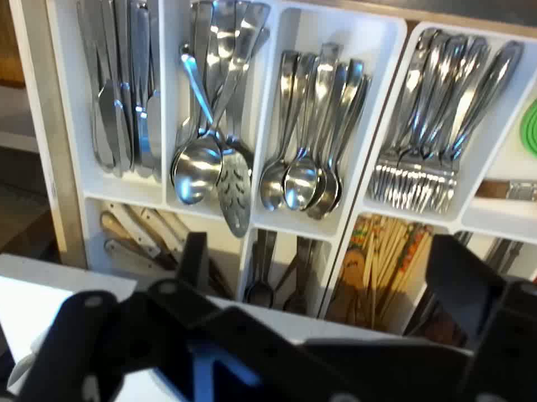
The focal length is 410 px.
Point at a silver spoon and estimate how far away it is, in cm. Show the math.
Location: (300, 177)
Edges: (295, 209), (324, 44)
Span in pixels = √((324 - 295)² + (209 - 44)²) = 168 px
Real span ≈ 19.8 cm
Depth = focal length · real span / span in pixels = 410 · 19.8 / 168 = 48.3 cm
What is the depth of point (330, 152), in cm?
49.7
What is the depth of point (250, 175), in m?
0.52
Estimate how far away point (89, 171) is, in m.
0.56
